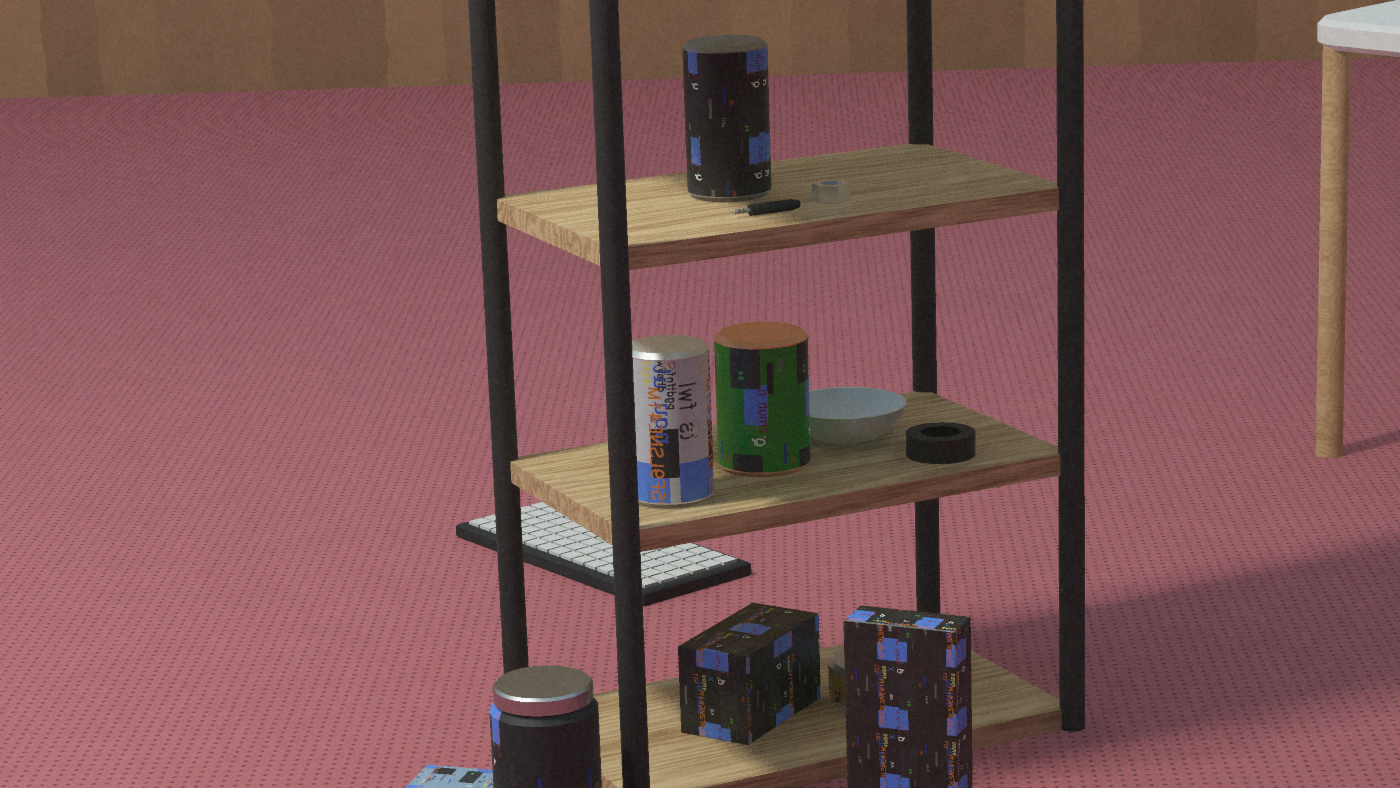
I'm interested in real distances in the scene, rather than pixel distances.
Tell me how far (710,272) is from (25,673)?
1628 mm

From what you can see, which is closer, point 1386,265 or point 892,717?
point 892,717

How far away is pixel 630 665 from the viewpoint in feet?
7.766

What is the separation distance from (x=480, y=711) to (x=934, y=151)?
606 millimetres

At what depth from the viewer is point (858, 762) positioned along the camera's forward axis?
2381 millimetres

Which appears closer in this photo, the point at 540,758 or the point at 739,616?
the point at 540,758

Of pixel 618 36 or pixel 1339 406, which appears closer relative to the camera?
pixel 618 36

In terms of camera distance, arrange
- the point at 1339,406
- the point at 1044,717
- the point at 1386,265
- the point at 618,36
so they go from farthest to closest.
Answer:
the point at 1386,265
the point at 1339,406
the point at 1044,717
the point at 618,36

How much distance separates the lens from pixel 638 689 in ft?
7.787

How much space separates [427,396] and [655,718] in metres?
1.150

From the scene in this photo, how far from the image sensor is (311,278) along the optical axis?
4.286 meters

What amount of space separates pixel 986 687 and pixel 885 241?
182.6cm

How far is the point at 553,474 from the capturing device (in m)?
2.505

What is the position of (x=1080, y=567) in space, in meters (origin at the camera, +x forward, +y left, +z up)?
(2.531, -0.306, -0.140)

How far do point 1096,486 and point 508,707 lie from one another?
1077 mm

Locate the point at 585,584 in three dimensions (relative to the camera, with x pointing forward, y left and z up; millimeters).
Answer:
(2974, 108, -180)

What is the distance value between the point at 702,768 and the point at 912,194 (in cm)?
47.8

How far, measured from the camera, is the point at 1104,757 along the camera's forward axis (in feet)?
8.233

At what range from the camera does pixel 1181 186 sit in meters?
4.689

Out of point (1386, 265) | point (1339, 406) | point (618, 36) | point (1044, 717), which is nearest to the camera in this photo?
point (618, 36)

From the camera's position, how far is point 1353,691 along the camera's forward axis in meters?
2.633

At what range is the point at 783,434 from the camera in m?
2.467

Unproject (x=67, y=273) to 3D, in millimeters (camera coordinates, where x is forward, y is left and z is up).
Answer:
(4369, 878, 167)
